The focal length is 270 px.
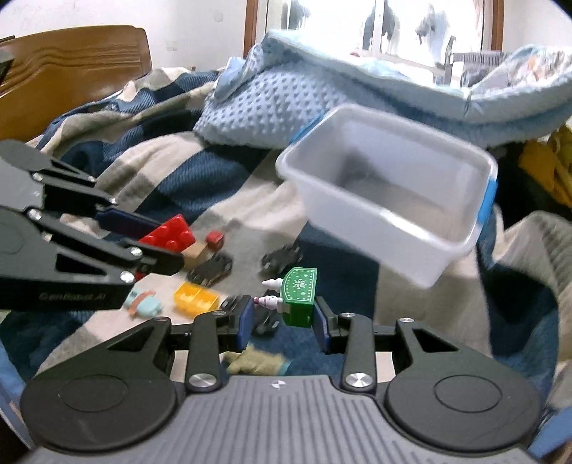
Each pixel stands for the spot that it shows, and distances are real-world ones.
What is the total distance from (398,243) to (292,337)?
0.166 m

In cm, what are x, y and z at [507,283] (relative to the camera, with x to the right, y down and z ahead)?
(31.5, 6.3, 27.0)

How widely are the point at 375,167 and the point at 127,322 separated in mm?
454

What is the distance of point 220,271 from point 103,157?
440 mm

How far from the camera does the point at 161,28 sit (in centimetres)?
148.1

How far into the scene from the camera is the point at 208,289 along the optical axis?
12.47 inches

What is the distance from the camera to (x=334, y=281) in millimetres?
337

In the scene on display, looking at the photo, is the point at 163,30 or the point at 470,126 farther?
the point at 163,30

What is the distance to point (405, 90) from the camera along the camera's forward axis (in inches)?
15.59

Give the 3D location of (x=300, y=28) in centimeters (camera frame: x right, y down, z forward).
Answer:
(19.5, -231.9, 224.6)

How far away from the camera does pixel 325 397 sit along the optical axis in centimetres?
5.3

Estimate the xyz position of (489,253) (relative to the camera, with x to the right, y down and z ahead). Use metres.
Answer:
(0.326, 0.023, 0.326)

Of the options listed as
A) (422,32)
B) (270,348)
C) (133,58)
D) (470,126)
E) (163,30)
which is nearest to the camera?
(270,348)

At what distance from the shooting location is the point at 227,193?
497 mm

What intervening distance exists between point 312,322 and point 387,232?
207mm

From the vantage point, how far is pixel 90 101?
1094 mm

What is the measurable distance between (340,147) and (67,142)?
570mm

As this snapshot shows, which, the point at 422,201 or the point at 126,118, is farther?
the point at 126,118

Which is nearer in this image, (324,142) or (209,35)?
(324,142)

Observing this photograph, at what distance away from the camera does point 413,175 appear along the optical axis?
397 mm

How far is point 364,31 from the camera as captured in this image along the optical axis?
6.205ft

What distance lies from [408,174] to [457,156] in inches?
4.02

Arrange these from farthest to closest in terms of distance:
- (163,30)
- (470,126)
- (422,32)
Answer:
1. (422,32)
2. (163,30)
3. (470,126)
